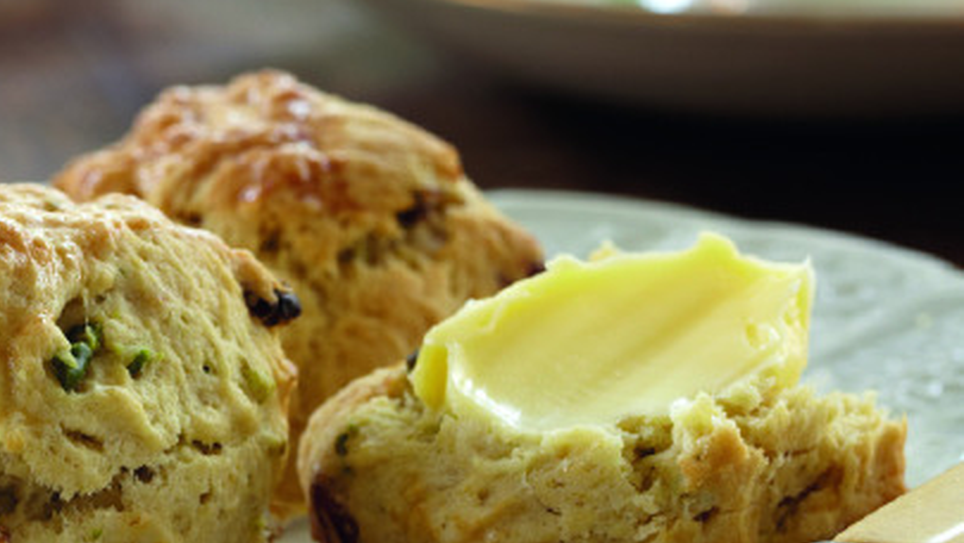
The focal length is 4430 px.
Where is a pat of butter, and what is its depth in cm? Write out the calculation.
Pixel: (622, 339)
Edge pixels: (412, 377), (808, 306)
Apparent size = sqrt((808 - 412)**2 + (377 - 306)**2) = 402 px
True size ~ 3.7 cm
Distance = focal length * true size / apparent size = 4430 * 3.7 / 402 = 40.8 cm
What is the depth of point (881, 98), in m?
0.547
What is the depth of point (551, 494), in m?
0.392
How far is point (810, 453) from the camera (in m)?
0.399
